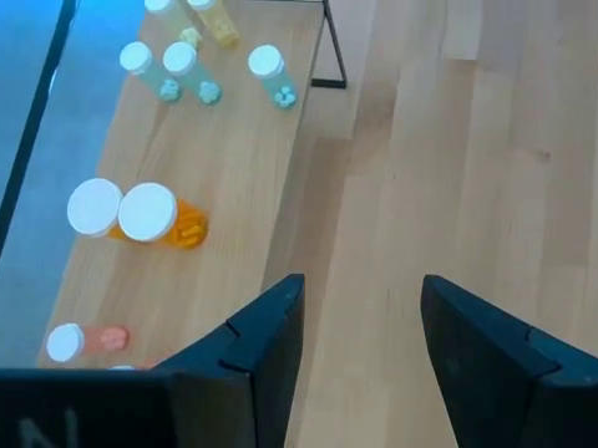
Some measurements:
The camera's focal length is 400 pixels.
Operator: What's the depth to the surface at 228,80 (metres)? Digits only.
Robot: 0.400
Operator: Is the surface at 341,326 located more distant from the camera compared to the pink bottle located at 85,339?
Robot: Yes.
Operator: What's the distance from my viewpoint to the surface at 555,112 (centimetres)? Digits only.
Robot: 46.0
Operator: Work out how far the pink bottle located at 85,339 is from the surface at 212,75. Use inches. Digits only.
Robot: 10.4
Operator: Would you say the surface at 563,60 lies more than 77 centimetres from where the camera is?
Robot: No.
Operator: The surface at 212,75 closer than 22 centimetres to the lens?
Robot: No.
